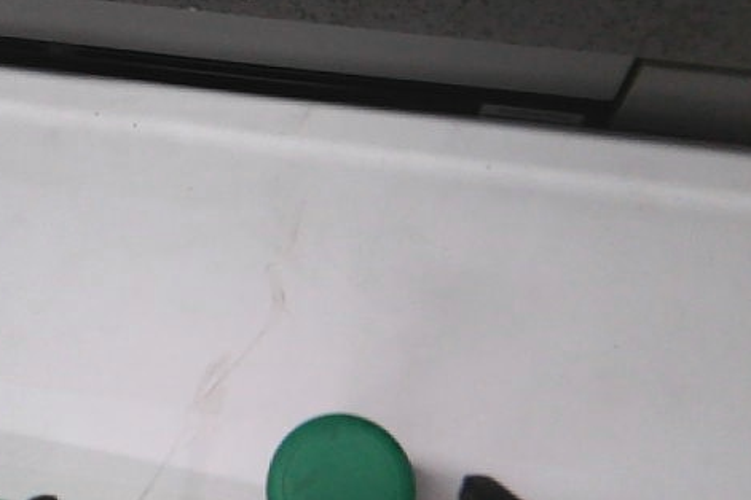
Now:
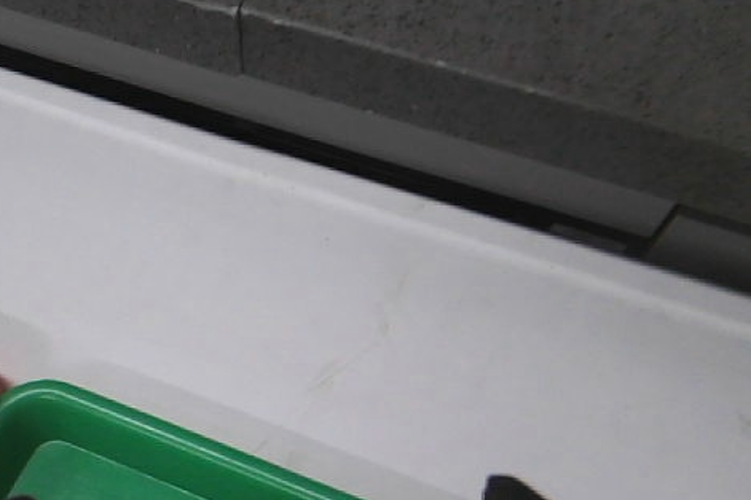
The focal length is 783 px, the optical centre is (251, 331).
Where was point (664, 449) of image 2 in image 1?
[663, 395]
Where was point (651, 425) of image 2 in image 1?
[643, 364]
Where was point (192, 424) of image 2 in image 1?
[49, 482]
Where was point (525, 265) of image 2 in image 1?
[451, 172]
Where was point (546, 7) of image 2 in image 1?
out of view
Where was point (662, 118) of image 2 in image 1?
out of view
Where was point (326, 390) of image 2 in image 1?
[214, 401]
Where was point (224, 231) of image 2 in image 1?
[54, 206]
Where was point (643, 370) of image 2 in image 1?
[623, 288]
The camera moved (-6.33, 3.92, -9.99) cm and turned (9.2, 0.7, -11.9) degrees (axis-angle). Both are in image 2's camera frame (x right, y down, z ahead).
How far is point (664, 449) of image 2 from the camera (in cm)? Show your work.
In image 1: (663, 395)
Lens distortion: small
Corrected for the turn = (663, 395) rotated by (-9.2, -0.7, 11.9) degrees = (629, 609)
Parallax in y = 609 − 449 = 160 px
Pixels from centre = 609 − 331 = 278 px
Depth = (focal length × move down − pixels from centre × move ahead) ÷ parallax = (783 × 3.92 − 278 × (-9.99)) ÷ 160 = (3069.36 − (-2777.22)) ÷ 160 = 5846.58 ÷ 160 = 36.5 cm
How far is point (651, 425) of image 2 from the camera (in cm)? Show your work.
In image 1: (643, 364)
Lens distortion: small
Corrected for the turn = (643, 364) rotated by (-9.2, -0.7, 11.9) degrees = (613, 572)
Parallax in y = 572 − 425 = 147 px
Pixels from centre = 572 − 331 = 241 px
Depth = (focal length × move down − pixels from centre × move ahead) ÷ parallax = (783 × 3.92 − 241 × (-9.99)) ÷ 147 = (3069.36 − (-2407.59)) ÷ 147 = 5476.95 ÷ 147 = 37.3 cm
